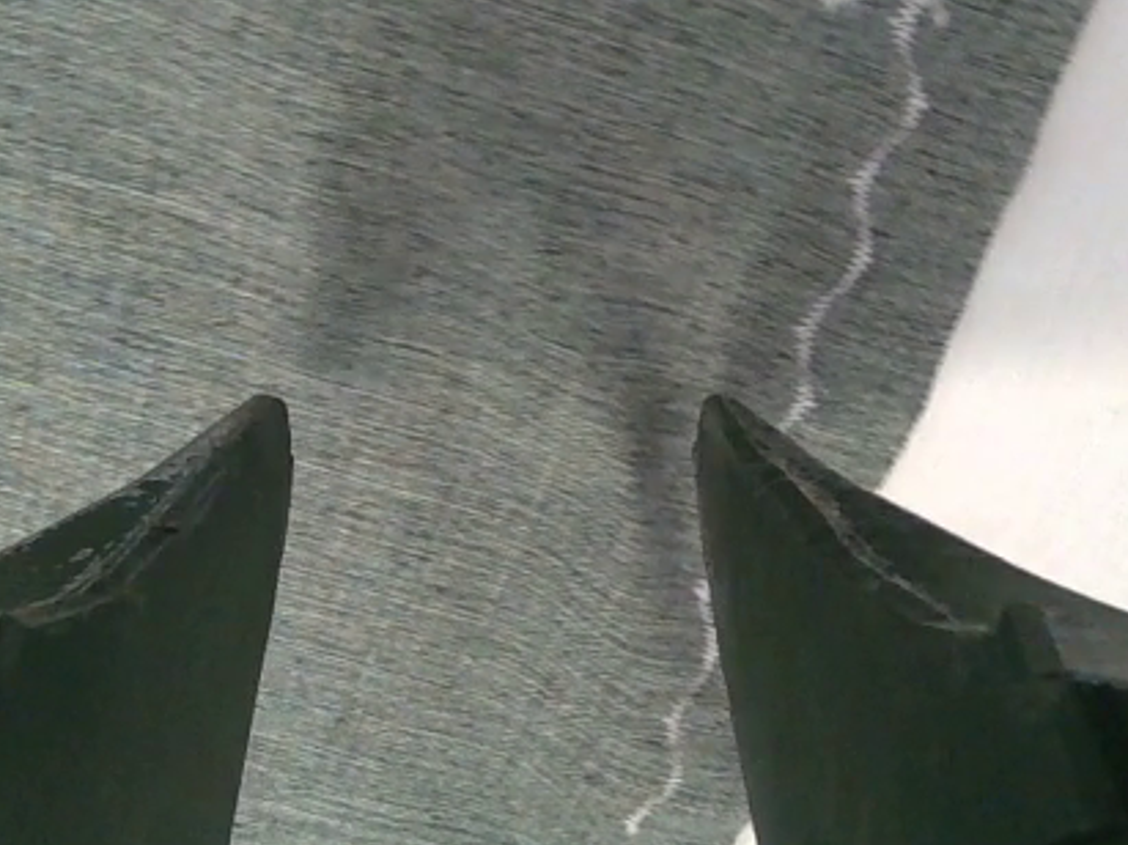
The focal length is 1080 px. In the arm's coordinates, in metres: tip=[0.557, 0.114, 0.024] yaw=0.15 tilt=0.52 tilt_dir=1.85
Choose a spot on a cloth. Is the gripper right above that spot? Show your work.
Cloth: at (168, 130)
Going straight down, the gripper lands at: (493, 390)
Gap right in the picture: about -0.044 m
Gap up in the picture: about 0.038 m
Picture right, in the arm's axes = (cos(yaw), sin(yaw)) = (cos(0.15), sin(0.15)) = (0.989, 0.149)
Picture up, in the arm's axes = (-sin(yaw), cos(yaw)) = (-0.149, 0.989)
Move = gap right * picture right + gap up * picture up = -0.044 * (0.989, 0.149) + 0.038 * (-0.149, 0.989) = (-0.049, 0.031) m
Target = tip + move = (0.557, 0.114) + (-0.049, 0.031) = (0.508, 0.145) m
Distance to move = sqrt((-0.049)^2 + 0.031^2) = 0.058 m
Lined up (within 0.02 m)? 0.058 >= 0.02, so no
